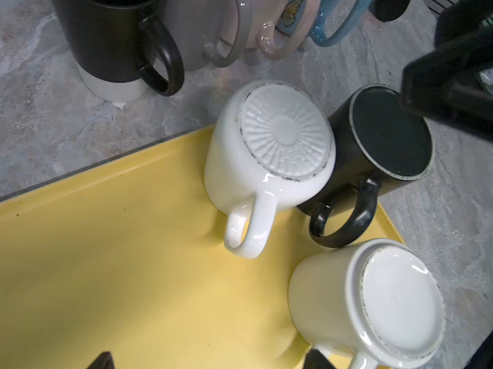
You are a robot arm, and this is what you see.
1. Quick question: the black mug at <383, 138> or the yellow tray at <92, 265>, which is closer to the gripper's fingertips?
yellow tray
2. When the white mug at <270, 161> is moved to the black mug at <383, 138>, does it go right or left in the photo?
right
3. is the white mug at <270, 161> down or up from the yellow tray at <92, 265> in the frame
up
